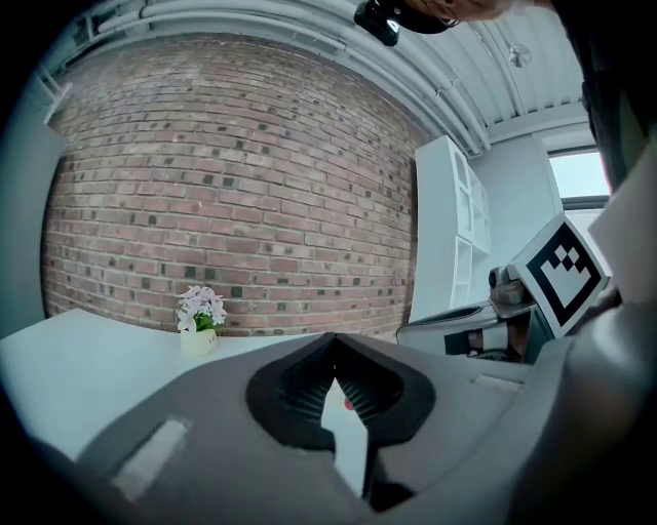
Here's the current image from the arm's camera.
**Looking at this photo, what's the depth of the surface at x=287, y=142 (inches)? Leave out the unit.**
22.5

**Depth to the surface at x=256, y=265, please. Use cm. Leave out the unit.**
54.5

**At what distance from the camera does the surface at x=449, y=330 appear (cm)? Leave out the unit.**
10.1

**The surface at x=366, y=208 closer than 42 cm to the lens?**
No.

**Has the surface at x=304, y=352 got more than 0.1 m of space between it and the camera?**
No.

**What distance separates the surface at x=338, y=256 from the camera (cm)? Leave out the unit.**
70.1

